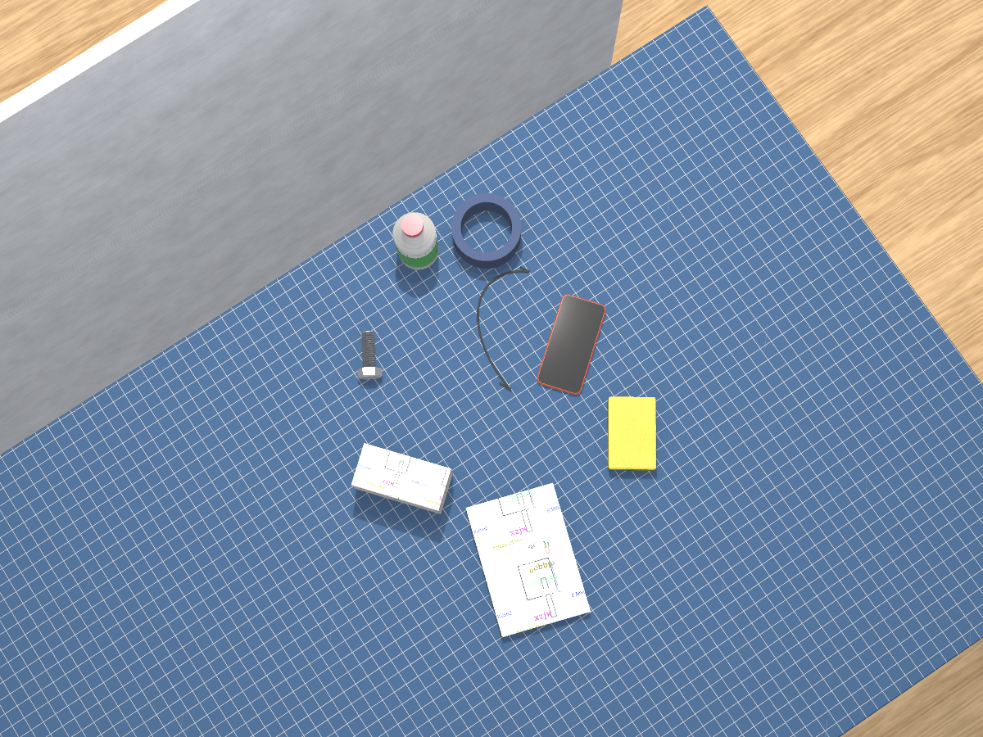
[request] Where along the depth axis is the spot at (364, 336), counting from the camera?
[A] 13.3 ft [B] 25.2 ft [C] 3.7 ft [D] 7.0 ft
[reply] [D]
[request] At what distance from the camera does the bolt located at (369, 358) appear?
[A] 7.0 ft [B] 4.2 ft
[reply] [A]
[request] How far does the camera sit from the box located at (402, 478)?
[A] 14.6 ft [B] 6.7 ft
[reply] [B]
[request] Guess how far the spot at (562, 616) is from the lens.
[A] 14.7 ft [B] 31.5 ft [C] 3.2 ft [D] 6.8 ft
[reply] [D]
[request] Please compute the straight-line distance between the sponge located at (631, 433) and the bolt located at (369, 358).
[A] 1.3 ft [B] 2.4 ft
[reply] [A]
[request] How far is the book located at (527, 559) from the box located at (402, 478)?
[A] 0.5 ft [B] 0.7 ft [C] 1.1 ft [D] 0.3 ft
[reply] [B]
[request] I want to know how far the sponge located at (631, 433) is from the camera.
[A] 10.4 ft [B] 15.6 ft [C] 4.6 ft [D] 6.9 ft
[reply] [D]
